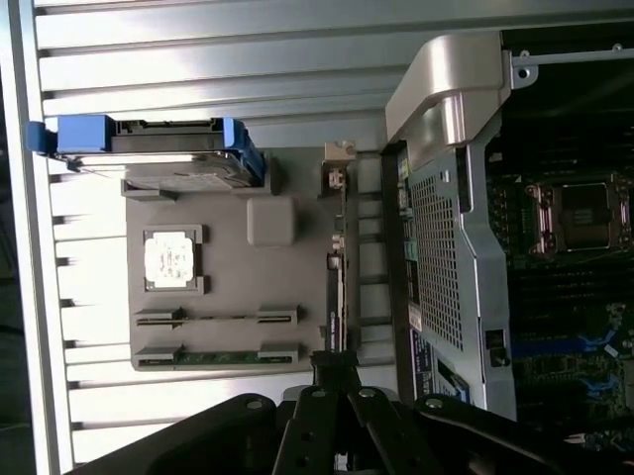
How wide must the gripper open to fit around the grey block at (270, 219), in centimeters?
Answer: The width of the grey block at (270, 219) is 2.9 cm.
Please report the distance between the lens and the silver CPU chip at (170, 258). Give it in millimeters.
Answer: Along the camera's viewing axis, the silver CPU chip at (170, 258) is 349 mm out.
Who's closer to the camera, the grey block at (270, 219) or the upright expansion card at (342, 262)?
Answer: Checking the grey block at (270, 219) against the upright expansion card at (342, 262), the one with less depth is the grey block.
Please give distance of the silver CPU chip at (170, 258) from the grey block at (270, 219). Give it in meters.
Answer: From the silver CPU chip at (170, 258) to the grey block at (270, 219) it is 0.163 m.
